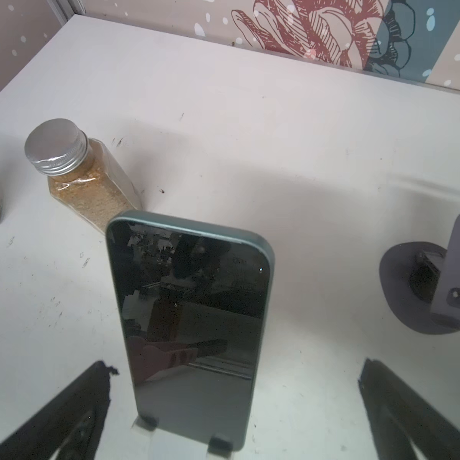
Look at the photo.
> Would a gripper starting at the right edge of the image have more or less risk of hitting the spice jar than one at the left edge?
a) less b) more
a
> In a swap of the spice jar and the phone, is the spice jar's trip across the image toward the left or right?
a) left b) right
b
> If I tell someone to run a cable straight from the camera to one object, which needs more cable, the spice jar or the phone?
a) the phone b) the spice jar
b
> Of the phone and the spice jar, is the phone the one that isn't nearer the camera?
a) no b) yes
a
